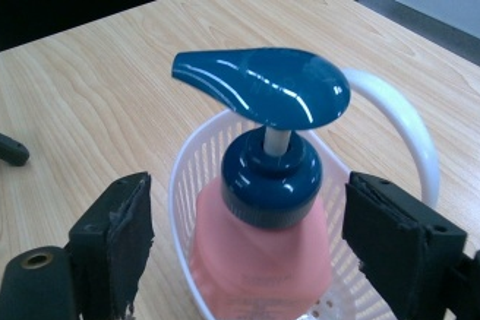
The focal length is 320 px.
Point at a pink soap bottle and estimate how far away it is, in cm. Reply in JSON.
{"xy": [261, 260], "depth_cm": 12.9}
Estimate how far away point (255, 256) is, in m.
0.128
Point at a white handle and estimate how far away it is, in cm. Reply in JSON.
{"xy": [375, 89], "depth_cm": 12.4}
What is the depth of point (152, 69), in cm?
36.1
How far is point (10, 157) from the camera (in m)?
0.272
